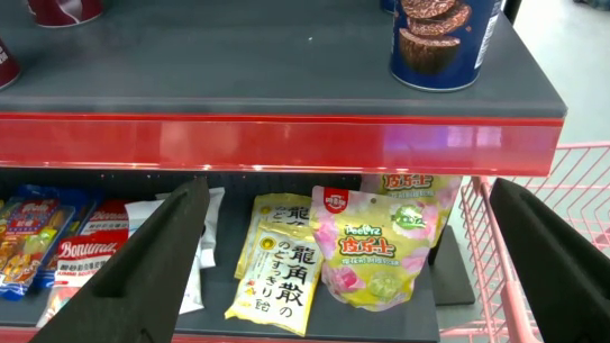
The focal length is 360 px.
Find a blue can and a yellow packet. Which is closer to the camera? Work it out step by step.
Blue can: at (442, 27), depth ≈ 22.8 cm
Yellow packet: at (278, 285), depth ≈ 59.4 cm
Compare the depths: 22.8 < 59.4
Closer: blue can
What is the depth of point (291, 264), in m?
0.620
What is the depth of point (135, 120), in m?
0.249
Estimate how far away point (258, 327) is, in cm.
56.4
